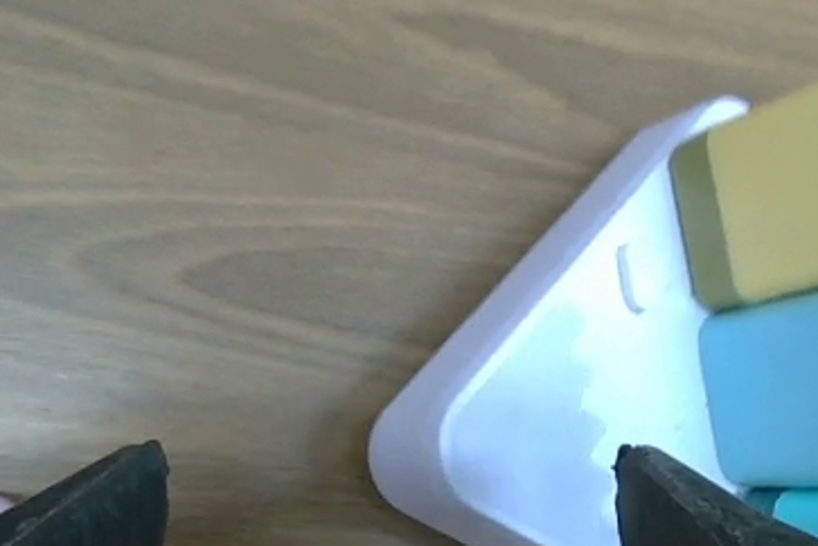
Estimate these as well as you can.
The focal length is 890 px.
If we cropped this photo down to only its right half, would the part of the white triangular tray at x=555, y=400 still be in it?
yes
Would a small pan to the left move the white triangular tray at x=555, y=400 closer to the edge of the picture?
yes
